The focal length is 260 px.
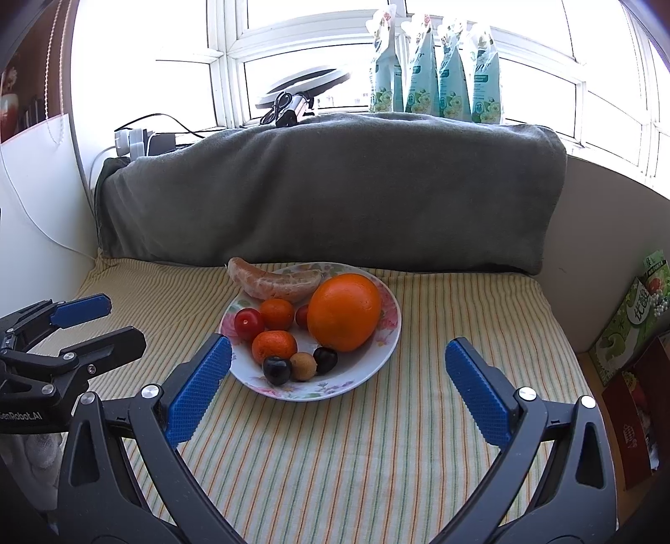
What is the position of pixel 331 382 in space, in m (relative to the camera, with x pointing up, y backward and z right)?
(-0.096, -0.195, -0.004)

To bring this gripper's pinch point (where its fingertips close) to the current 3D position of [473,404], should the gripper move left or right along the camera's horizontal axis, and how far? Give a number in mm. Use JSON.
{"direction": "right", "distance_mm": 49}

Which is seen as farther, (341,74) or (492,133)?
(341,74)

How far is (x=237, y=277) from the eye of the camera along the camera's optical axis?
276 millimetres

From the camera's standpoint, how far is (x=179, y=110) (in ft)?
2.212

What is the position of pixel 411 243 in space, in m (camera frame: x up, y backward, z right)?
(0.026, -0.308, 0.092)

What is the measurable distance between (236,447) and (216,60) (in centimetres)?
123.5

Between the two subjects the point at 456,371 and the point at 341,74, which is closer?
the point at 456,371

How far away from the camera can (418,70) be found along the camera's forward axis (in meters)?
0.329

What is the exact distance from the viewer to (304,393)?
0.598 feet

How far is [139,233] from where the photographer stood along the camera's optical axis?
0.380m

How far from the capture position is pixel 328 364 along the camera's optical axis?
0.214 metres

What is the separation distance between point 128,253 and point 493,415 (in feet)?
1.922

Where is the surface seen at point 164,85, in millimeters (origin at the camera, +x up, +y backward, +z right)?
(603, -560, -576)

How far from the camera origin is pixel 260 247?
0.350 meters

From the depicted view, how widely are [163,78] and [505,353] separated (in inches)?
42.64

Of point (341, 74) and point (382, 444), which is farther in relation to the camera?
point (341, 74)

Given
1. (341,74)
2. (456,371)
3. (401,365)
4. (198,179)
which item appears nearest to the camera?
(456,371)

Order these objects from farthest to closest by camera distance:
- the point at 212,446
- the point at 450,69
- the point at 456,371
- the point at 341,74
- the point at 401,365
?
1. the point at 341,74
2. the point at 450,69
3. the point at 401,365
4. the point at 212,446
5. the point at 456,371

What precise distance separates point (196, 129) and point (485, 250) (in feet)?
3.394

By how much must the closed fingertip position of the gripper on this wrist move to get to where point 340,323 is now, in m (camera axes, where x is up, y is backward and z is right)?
(-0.011, -0.079, 0.002)

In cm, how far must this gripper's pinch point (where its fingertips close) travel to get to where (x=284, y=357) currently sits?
10.0

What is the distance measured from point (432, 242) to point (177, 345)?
1.092 ft

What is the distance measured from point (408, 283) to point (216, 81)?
1106mm

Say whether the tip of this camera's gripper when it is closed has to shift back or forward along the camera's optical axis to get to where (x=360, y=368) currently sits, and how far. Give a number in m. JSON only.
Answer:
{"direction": "forward", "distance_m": 0.072}

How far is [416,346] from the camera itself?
238 millimetres

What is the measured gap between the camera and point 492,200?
0.256m
